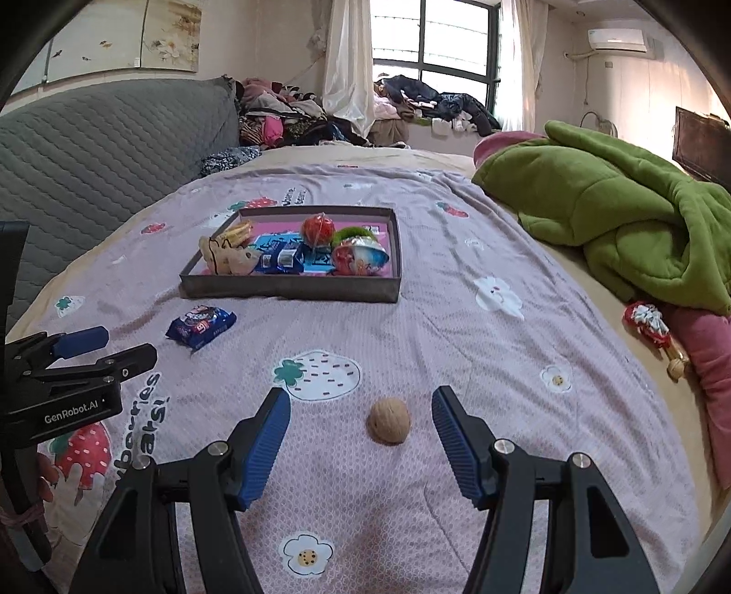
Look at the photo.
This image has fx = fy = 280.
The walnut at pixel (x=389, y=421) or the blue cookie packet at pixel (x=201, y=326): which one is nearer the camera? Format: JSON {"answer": "walnut"}
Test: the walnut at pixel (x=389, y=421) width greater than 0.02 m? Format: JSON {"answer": true}
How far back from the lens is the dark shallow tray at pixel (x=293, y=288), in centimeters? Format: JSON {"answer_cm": 33.2}
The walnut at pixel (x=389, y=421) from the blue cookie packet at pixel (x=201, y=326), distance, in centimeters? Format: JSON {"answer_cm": 21.2}
